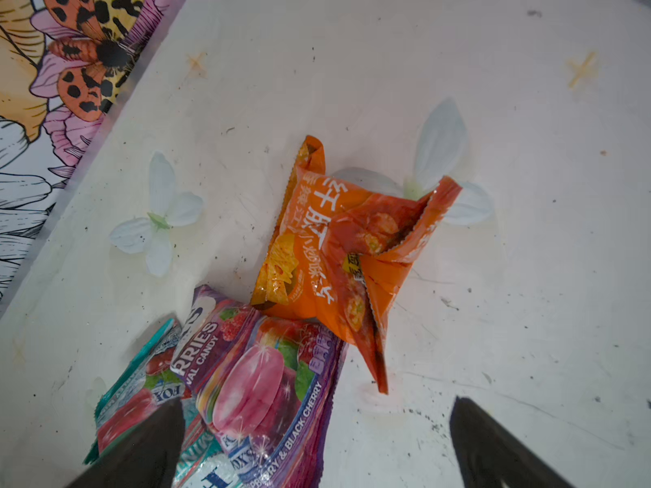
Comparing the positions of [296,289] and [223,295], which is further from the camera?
[223,295]

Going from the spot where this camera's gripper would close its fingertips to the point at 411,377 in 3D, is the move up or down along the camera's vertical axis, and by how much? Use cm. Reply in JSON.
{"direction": "down", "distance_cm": 3.7}

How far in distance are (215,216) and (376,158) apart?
0.495ft

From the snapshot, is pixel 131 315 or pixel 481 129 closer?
pixel 481 129

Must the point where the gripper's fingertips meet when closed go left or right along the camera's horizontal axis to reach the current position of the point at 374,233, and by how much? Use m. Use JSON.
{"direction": "right", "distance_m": 0.028}

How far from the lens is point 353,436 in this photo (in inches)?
8.08

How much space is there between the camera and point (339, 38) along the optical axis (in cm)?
23.2

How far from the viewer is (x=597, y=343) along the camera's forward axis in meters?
0.173

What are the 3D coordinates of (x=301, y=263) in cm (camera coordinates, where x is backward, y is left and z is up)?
(-17.6, 1.6, -1.2)

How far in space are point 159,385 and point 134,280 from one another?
0.114m

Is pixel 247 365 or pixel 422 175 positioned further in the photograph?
pixel 422 175

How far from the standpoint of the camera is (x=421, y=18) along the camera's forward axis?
0.216 m

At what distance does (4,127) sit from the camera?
0.260 m

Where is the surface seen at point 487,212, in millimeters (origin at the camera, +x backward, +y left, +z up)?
(-194, -112, 19)

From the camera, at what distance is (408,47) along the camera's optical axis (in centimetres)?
21.7

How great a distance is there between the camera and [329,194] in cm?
13.6

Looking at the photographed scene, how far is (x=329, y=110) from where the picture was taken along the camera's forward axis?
0.230 m

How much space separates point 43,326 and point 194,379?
0.953ft

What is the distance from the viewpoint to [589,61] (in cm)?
18.7

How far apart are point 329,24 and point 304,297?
0.211 meters

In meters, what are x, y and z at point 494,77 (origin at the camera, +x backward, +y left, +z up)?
(-0.200, -0.117, 0.108)

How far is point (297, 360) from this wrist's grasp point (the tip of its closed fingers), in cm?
8.7

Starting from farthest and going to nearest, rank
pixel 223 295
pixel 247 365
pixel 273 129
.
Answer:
1. pixel 273 129
2. pixel 223 295
3. pixel 247 365

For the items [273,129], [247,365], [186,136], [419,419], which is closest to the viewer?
[247,365]

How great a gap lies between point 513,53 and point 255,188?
0.210 meters

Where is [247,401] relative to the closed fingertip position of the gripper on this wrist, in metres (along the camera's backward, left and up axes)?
(-0.066, 0.043, -0.033)

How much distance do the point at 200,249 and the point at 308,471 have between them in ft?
0.621
